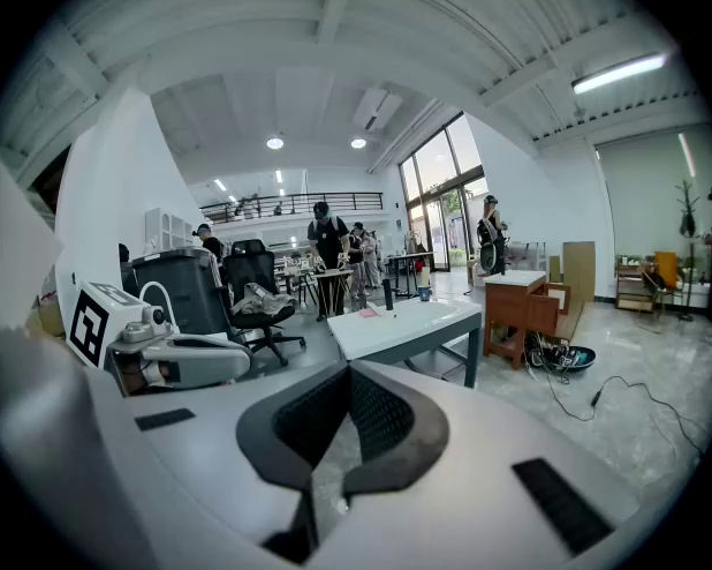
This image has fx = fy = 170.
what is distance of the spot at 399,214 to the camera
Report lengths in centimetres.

Approximately 624 centimetres.

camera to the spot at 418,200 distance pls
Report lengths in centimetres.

I'd say 550 centimetres.

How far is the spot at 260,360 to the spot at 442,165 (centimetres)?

Close to 615 centimetres.

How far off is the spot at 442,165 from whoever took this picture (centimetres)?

About 424 centimetres from the camera.

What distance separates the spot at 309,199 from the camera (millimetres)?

Depth: 6218 millimetres.

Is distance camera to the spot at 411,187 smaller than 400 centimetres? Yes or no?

No.

